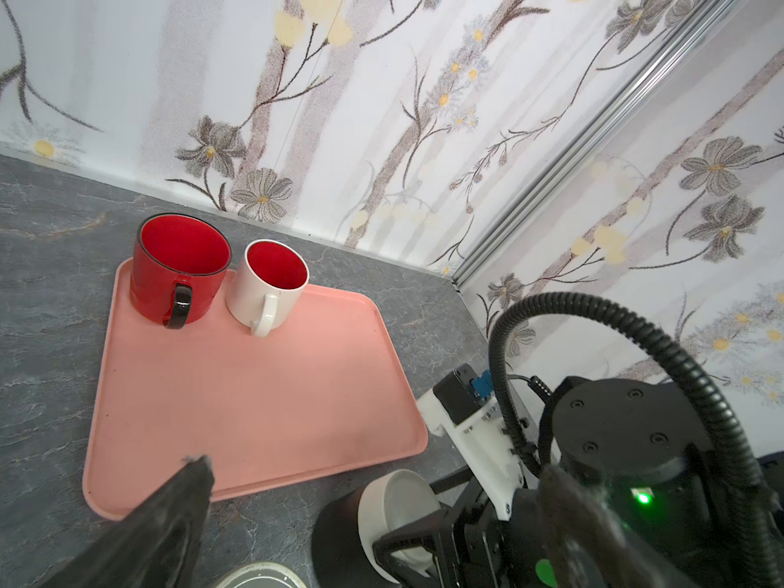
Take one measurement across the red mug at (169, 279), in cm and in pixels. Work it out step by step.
True size ≈ 11.6 cm
Endpoints: (154, 321), (194, 217)
Apparent size = √((194 - 154)² + (321 - 217)²) = 111 px
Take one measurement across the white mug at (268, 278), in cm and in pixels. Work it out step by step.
True size ≈ 11.1 cm
Endpoints: (242, 323), (288, 246)
Apparent size = √((288 - 242)² + (323 - 246)²) = 90 px
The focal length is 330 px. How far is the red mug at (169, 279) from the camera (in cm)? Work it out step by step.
Depth = focal length × true size / apparent size = 330 × 11.6 / 111 = 34.5 cm
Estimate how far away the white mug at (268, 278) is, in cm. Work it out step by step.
Depth = focal length × true size / apparent size = 330 × 11.1 / 90 = 40.7 cm
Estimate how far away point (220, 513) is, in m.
0.29
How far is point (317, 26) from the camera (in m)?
0.46
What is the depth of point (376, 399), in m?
0.47
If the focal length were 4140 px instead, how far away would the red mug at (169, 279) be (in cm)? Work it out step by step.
Depth = focal length × true size / apparent size = 4140 × 11.6 / 111 = 432.6 cm
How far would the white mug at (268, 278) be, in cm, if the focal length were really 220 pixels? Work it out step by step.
Depth = focal length × true size / apparent size = 220 × 11.1 / 90 = 27.1 cm
